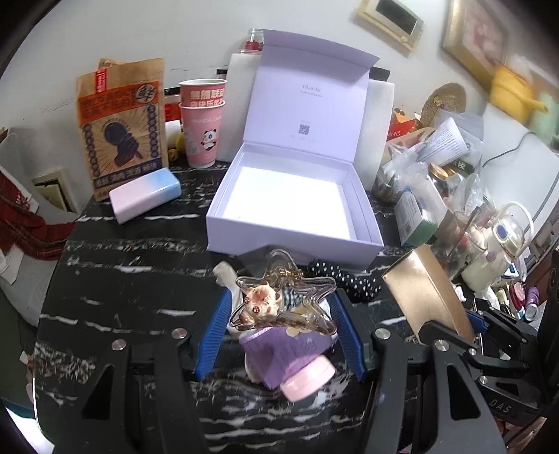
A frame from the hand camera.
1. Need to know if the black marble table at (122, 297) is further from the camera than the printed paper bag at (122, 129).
no
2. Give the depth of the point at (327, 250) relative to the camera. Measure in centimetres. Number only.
25.9
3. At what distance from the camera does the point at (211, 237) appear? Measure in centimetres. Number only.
25.7
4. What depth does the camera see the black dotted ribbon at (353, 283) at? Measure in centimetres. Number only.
24.5
